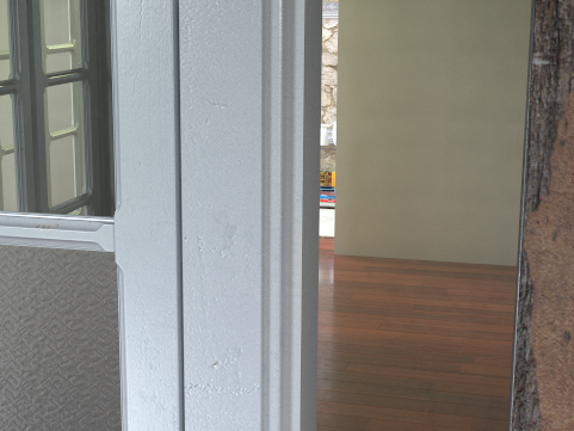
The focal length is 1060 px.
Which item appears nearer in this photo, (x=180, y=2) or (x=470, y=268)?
(x=180, y=2)

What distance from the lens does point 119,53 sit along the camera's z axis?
3.89 ft

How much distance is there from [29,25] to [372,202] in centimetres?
655

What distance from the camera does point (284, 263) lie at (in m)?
1.21

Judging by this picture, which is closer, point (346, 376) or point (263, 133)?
point (263, 133)

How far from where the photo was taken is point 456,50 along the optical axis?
7.37 meters

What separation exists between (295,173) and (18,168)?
0.34m

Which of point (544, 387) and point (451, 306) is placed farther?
point (451, 306)

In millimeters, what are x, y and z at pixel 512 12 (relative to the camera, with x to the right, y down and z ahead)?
(1503, -1358, 7238)

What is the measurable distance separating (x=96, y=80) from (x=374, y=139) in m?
6.47

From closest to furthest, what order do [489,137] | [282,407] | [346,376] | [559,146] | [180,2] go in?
[559,146] < [180,2] < [282,407] < [346,376] < [489,137]

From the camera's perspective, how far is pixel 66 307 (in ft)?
4.21

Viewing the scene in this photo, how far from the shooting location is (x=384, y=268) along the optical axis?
747cm

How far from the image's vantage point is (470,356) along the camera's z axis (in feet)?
18.6

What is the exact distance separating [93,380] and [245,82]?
0.42 metres

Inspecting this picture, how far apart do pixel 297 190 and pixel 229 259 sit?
0.11m

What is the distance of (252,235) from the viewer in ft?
3.88

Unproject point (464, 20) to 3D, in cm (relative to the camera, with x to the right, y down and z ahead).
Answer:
(120, -132, 732)

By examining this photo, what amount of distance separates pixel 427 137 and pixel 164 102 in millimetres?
6456

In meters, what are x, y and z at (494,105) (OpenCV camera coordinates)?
(1.41, -0.75, 7.38)

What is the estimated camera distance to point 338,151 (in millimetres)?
7692

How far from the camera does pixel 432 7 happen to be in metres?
7.35

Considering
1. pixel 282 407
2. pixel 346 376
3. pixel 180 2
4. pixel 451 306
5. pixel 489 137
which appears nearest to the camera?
pixel 180 2
